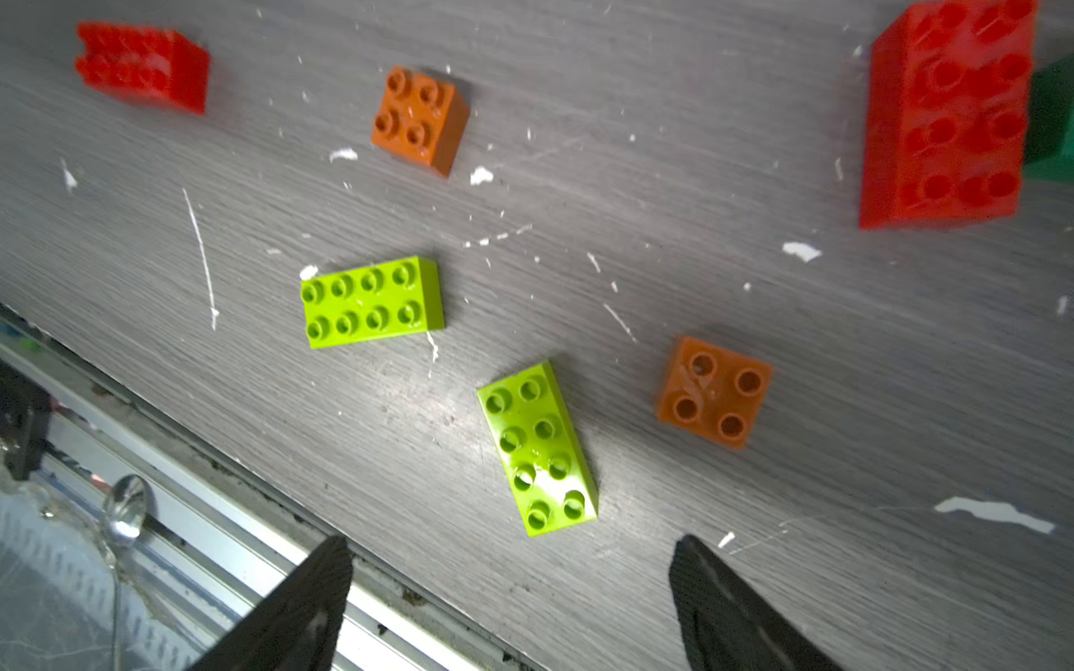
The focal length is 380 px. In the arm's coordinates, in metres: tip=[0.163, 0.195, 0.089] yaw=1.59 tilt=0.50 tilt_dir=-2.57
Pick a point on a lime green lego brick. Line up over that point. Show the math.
Lime green lego brick: pixel (535, 436)
Spot straight below the gripper: (559, 467)
Error right in the picture ≈ -0.010 m
Error up in the picture ≈ 0.010 m
Picture right, in the arm's axes = (cos(yaw), sin(yaw)) = (cos(1.59), sin(1.59)) = (-0.019, 1.000)
Picture up, in the arm's axes = (-sin(yaw), cos(yaw)) = (-1.000, -0.019)
Move = error right * picture right + error up * picture up = -0.010 * (-0.019, 1.000) + 0.010 * (-1.000, -0.019) = (-0.010, -0.010) m
Goal = tip + move = (0.163, 0.195) + (-0.010, -0.010) = (0.153, 0.185) m
Distance to move = sqrt((-0.010)^2 + (-0.010)^2) = 0.014 m
Already lined up (within 0.02 m)? 0.014 < 0.02, so yes
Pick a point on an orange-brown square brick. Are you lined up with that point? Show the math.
Orange-brown square brick: pixel (714, 390)
Spot straight below the gripper: (559, 467)
Error right in the picture ≈ 0.057 m
Error up in the picture ≈ 0.032 m
Picture right, in the arm's axes = (cos(yaw), sin(yaw)) = (cos(1.59), sin(1.59)) = (-0.019, 1.000)
Picture up, in the arm's axes = (-sin(yaw), cos(yaw)) = (-1.000, -0.019)
Move = error right * picture right + error up * picture up = 0.057 * (-0.019, 1.000) + 0.032 * (-1.000, -0.019) = (-0.033, 0.056) m
Goal = tip + move = (0.163, 0.195) + (-0.033, 0.056) = (0.130, 0.251) m
Distance to move = sqrt((-0.033)^2 + 0.056^2) = 0.065 m
Lined up (within 0.02 m)? 0.065 >= 0.02, so no
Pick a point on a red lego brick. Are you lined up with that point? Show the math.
Red lego brick: pixel (140, 64)
Spot straight below the gripper: (559, 467)
Error right in the picture ≈ -0.222 m
Error up in the picture ≈ 0.179 m
Picture right, in the arm's axes = (cos(yaw), sin(yaw)) = (cos(1.59), sin(1.59)) = (-0.019, 1.000)
Picture up, in the arm's axes = (-sin(yaw), cos(yaw)) = (-1.000, -0.019)
Move = error right * picture right + error up * picture up = -0.222 * (-0.019, 1.000) + 0.179 * (-1.000, -0.019) = (-0.175, -0.225) m
Goal = tip + move = (0.163, 0.195) + (-0.175, -0.225) = (-0.012, -0.030) m
Distance to move = sqrt((-0.175)^2 + (-0.225)^2) = 0.285 m
Lined up (within 0.02 m)? 0.285 >= 0.02, so no
